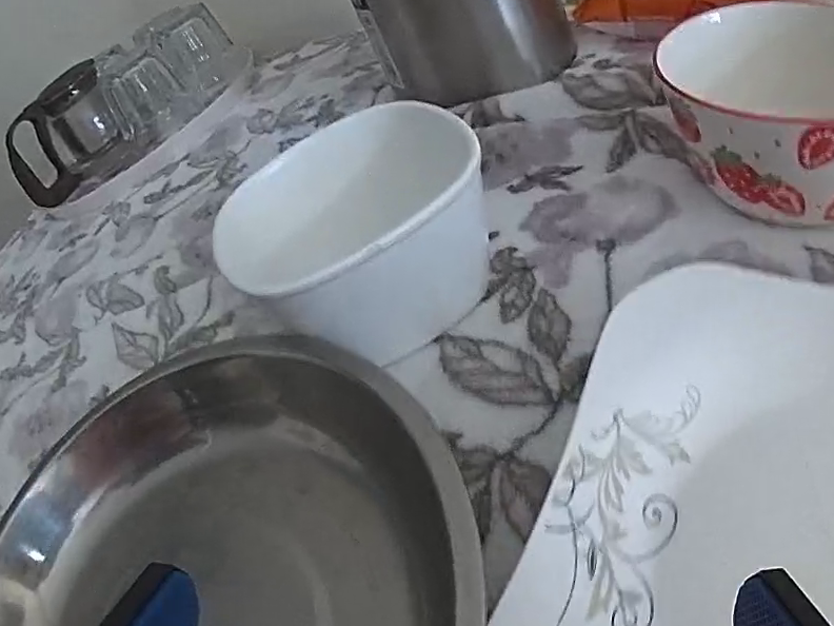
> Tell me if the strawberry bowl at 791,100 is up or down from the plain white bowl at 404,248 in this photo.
up
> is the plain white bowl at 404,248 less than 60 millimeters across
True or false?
false
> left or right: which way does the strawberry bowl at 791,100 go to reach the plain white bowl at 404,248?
left
